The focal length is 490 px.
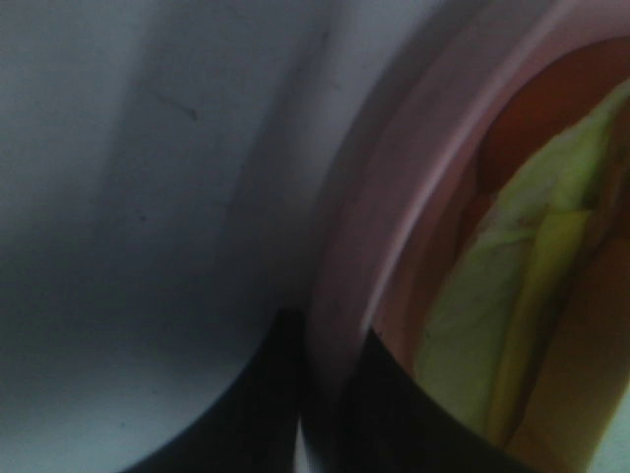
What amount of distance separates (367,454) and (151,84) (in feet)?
0.23

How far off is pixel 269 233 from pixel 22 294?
48 millimetres

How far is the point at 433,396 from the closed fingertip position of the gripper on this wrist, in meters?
0.04

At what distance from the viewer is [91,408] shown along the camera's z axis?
4.10 inches

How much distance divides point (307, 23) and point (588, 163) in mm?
68

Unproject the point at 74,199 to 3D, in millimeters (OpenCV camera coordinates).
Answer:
(-42, -3, 87)

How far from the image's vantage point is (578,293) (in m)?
0.11

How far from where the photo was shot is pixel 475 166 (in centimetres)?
11.5

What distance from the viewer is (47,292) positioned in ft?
0.30

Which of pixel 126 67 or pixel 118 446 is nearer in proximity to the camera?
pixel 126 67

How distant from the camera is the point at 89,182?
0.09 m

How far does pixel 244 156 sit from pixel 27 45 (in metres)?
0.04

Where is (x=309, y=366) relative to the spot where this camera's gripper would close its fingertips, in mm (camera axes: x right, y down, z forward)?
(-1, -3, -27)

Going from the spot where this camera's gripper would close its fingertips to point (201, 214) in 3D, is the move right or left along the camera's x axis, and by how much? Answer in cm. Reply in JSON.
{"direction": "left", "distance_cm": 2.3}

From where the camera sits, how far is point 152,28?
84 millimetres

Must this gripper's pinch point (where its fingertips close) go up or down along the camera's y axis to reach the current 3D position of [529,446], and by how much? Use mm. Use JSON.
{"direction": "down", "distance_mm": 27}

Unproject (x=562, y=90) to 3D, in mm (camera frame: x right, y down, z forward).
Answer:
(56, -29, 112)

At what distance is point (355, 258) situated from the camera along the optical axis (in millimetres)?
83

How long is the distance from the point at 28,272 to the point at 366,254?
59 millimetres

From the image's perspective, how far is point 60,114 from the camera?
0.08m

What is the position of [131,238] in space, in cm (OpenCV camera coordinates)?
(-3.5, 0.4, 9.5)

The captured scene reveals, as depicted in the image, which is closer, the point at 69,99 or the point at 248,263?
the point at 69,99

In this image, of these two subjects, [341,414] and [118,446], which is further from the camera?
[118,446]

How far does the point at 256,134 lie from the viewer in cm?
10.1
